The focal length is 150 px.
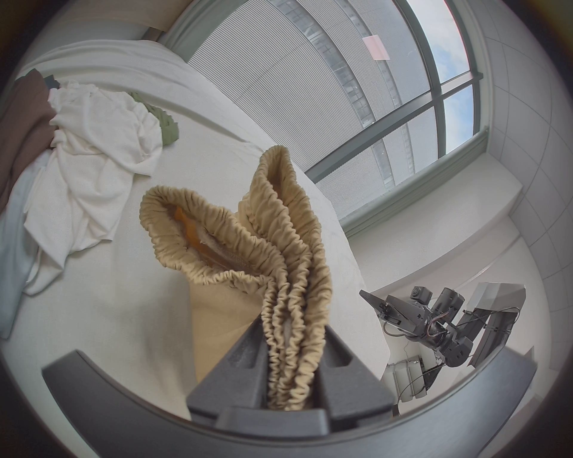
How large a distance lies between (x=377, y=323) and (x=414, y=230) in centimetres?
137.5

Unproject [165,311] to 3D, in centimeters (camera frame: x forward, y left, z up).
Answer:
(12.8, 13.2, -8.9)

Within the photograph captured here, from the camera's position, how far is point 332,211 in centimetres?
136.9

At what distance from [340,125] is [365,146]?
278mm

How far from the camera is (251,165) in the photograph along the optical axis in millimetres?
474

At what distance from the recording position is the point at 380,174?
4.660ft

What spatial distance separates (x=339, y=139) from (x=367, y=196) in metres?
0.745

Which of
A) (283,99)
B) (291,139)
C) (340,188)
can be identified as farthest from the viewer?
(340,188)

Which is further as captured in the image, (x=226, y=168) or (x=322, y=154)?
(x=322, y=154)

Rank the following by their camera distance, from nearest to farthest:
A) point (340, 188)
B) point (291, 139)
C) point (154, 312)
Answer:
point (154, 312) < point (291, 139) < point (340, 188)

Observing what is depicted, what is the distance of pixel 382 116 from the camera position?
1060mm

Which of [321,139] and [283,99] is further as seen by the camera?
[321,139]

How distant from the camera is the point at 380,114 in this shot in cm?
104.7

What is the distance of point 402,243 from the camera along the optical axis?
158.7 cm

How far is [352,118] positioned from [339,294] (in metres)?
1.356

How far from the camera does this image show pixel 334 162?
4.157 feet

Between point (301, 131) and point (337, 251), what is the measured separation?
978mm

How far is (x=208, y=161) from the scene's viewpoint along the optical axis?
0.309 meters

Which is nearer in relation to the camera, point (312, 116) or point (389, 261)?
point (312, 116)

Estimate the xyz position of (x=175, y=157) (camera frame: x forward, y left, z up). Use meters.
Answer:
(0.235, 0.208, 0.134)

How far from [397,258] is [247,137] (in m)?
1.931

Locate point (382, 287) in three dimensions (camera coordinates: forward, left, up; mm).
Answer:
(1588, -1136, -692)

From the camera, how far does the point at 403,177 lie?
1.471 metres
